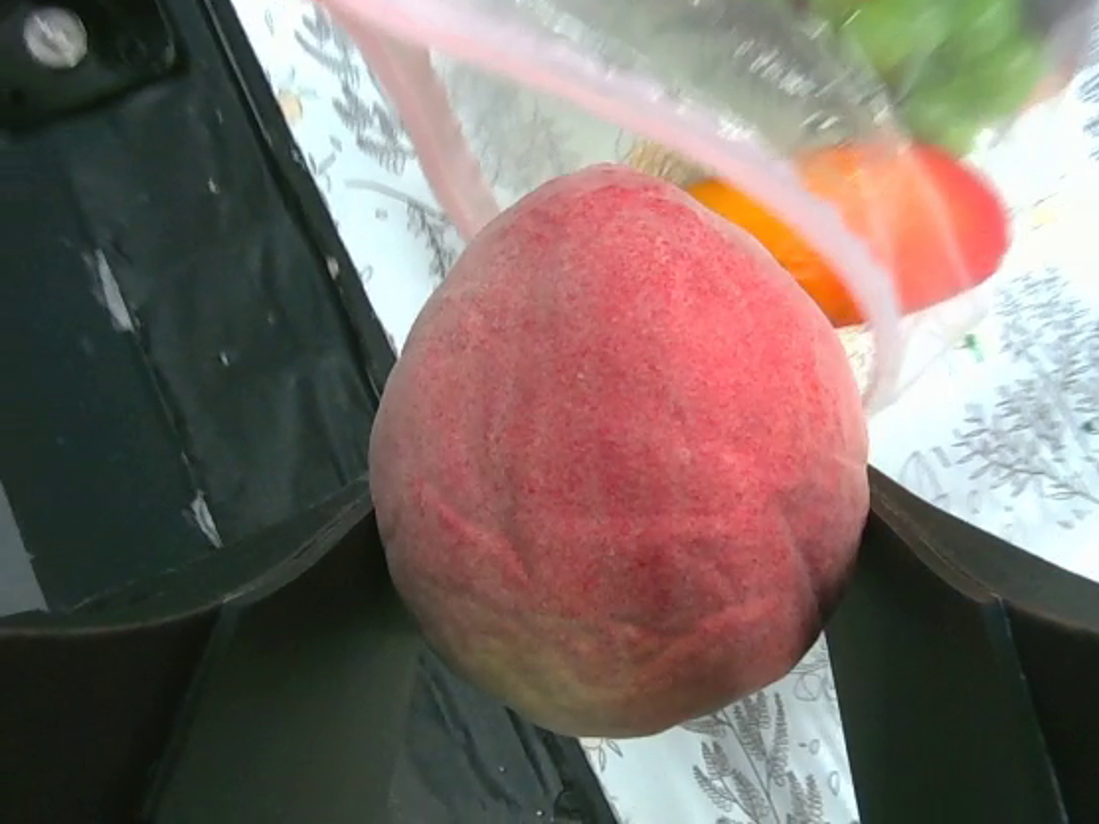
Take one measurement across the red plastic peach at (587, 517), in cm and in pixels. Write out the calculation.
True span ≈ 6.6 cm
Edge pixels: (473, 681), (770, 257)
Span in pixels = √((770 - 473)² + (681 - 257)²) = 518 px
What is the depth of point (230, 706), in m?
0.066
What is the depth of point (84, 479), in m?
0.251
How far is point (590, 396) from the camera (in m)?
0.088
